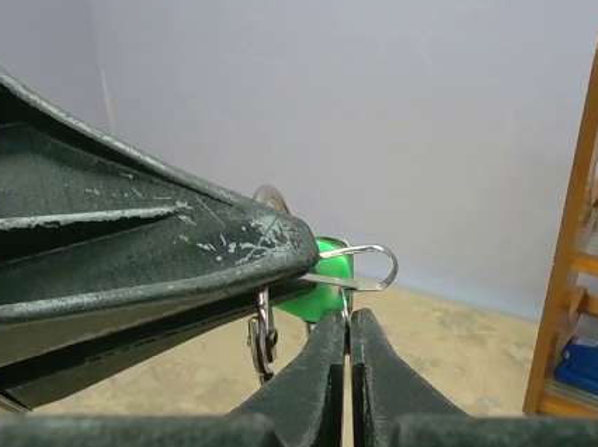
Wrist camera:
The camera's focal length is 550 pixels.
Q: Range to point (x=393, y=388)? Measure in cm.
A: About 8.8 centimetres.
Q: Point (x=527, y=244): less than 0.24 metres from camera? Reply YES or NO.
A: NO.
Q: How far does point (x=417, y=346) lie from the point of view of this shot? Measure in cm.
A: Its depth is about 54.0 centimetres.
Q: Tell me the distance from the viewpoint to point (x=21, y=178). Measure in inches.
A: 5.3 inches, roughly.
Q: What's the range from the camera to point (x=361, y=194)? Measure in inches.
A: About 26.1 inches.
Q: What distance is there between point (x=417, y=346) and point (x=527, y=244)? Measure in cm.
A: Looks like 16.6 centimetres.
